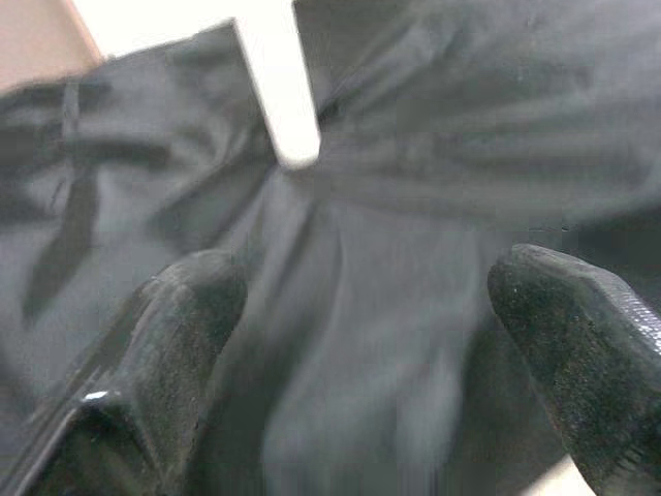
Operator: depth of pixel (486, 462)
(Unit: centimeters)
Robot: 10.2 centimeters.
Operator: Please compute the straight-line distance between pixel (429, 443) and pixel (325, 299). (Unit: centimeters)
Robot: 5.1 centimeters.
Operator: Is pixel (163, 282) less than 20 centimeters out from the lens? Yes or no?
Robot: Yes.
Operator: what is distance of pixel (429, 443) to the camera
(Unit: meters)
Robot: 0.103 meters.
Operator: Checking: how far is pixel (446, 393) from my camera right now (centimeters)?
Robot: 11.0 centimeters.
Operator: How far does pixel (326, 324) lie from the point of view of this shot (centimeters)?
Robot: 12.6 centimeters.
